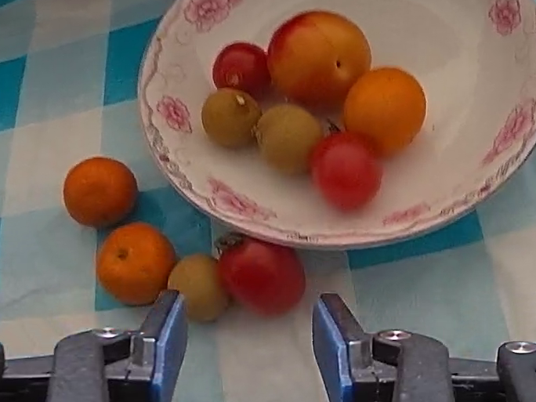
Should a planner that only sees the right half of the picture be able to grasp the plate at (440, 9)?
yes
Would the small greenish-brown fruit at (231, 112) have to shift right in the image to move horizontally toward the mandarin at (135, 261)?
no
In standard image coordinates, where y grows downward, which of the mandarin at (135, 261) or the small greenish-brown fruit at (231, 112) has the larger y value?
the mandarin
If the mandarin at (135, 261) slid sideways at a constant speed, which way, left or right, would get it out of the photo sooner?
left
